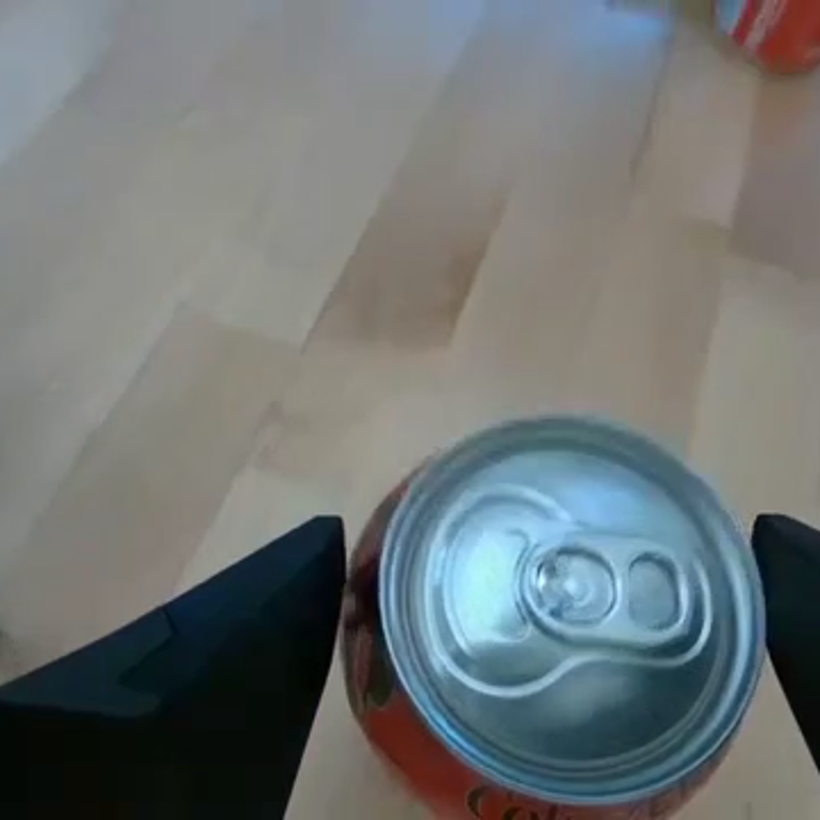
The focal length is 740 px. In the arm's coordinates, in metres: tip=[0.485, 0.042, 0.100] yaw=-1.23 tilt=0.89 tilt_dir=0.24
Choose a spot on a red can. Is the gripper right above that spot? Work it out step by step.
Red can: pixel (561, 597)
Spot straight below the gripper: (539, 546)
Gap right in the image ≈ 0.000 m
Gap up in the image ≈ -0.011 m
Image right, in the arm's axes = (cos(yaw), sin(yaw)) = (cos(-1.23), sin(-1.23)) = (0.334, -0.942)
Image up, in the arm's axes = (-sin(yaw), cos(yaw)) = (0.942, 0.334)
Move = gap right × image right + gap up × image up = 0.000 × (0.334, -0.942) + (-0.011) × (0.942, 0.334) = (-0.010, -0.004) m
Target = tip + move = (0.485, 0.042) + (-0.010, -0.004) = (0.475, 0.038) m
Distance to move = √((-0.010)² + (-0.004)²) = 0.011 m
Lined up (within 0.02 m)? 0.011 < 0.02, so yes
